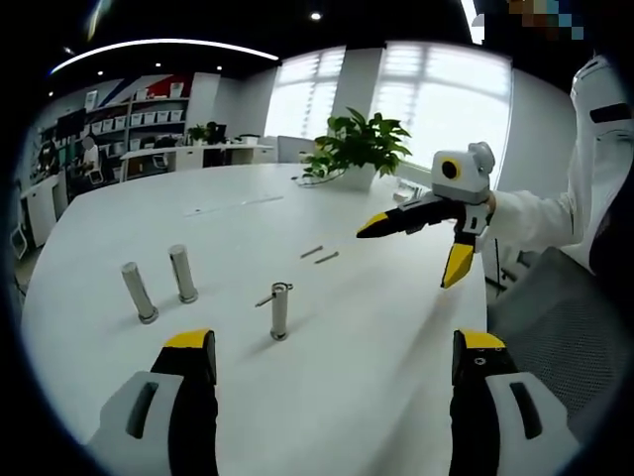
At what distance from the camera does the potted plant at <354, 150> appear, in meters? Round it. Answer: 0.80 meters.
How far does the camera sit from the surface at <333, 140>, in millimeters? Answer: 779 millimeters.
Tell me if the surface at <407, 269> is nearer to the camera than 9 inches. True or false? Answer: False.
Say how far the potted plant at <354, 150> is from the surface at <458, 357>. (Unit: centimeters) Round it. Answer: 84 centimeters.
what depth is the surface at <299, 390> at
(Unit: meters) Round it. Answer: 0.14 meters.
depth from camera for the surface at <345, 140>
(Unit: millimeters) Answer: 789 millimeters.
